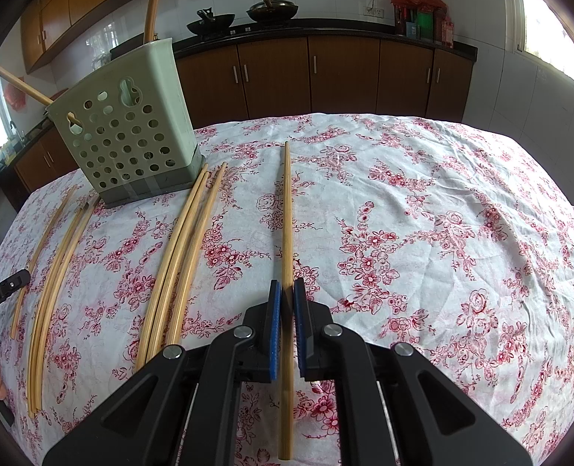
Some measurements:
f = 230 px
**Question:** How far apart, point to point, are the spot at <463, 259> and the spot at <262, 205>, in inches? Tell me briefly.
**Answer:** Around 6 inches, point to point.

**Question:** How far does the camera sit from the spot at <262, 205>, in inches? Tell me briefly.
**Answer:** The camera is 7 inches from the spot at <262, 205>.

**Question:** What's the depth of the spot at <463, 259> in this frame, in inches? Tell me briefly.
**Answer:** It's 5 inches away.

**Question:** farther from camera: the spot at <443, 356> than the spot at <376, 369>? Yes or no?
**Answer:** yes

